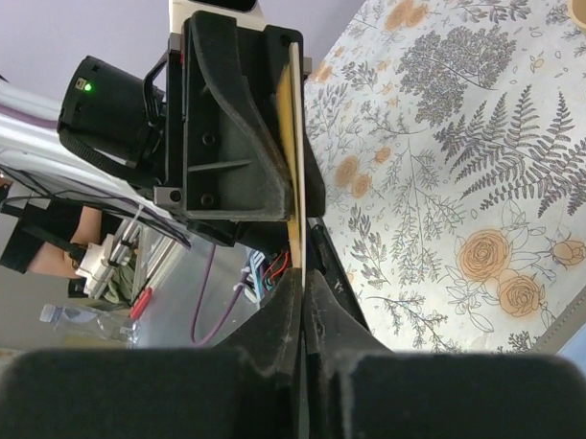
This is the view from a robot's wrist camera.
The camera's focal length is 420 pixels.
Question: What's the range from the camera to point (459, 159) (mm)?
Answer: 344 millimetres

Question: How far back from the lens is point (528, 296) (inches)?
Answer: 10.0 inches

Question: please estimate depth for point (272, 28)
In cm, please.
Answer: 21.4 centimetres

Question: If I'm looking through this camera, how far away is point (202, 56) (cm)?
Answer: 19.2 centimetres

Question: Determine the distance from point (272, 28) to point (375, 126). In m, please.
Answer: 0.269 metres

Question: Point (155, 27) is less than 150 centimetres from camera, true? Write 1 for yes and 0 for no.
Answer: 1

